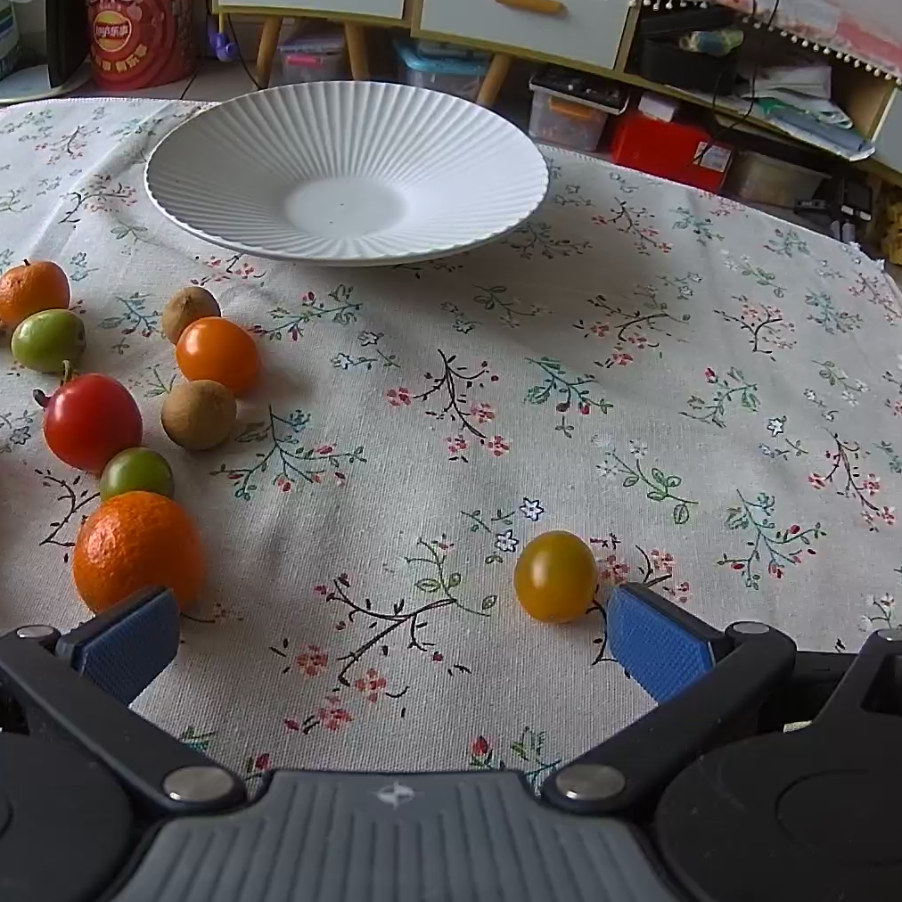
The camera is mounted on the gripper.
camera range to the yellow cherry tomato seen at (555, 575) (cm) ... 21
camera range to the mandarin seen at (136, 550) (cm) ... 18
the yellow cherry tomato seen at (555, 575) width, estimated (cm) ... 3
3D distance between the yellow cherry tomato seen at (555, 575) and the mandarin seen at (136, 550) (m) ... 0.13
